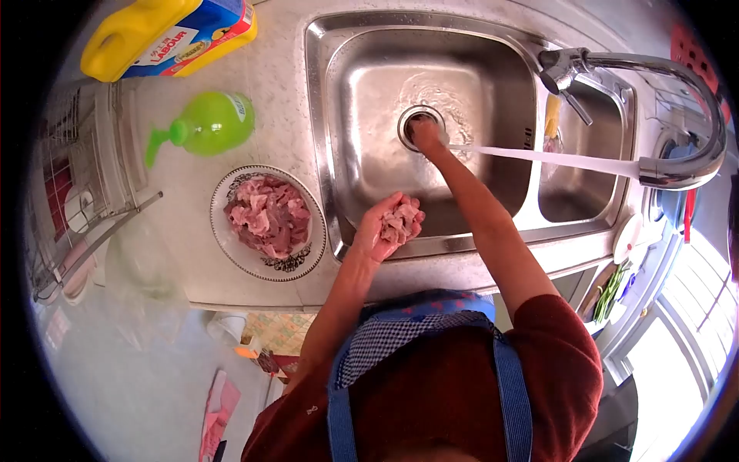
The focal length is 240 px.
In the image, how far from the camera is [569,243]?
1.401 feet

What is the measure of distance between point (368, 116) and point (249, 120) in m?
0.292

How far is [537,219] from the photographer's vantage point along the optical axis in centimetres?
42.8

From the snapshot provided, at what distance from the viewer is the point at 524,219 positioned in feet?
1.397

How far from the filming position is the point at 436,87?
452 mm

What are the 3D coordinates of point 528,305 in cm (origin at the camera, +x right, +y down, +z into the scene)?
(15.5, 8.4, 21.6)

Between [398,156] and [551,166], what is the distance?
1.347 ft

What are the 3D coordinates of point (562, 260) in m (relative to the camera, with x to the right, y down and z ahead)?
(0.412, 0.073, 0.440)

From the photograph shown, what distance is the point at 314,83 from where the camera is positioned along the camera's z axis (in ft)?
0.915

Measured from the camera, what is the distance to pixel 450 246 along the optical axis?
1.629ft

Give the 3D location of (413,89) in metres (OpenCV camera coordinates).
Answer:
(0.060, -0.308, 0.455)

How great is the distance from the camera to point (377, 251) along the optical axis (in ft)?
1.168

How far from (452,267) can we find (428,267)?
47mm

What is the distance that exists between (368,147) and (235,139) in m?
0.319

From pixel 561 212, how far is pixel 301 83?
0.799 m

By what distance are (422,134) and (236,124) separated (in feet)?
1.136

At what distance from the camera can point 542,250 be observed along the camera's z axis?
42.4 cm

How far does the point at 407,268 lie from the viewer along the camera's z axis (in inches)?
16.24
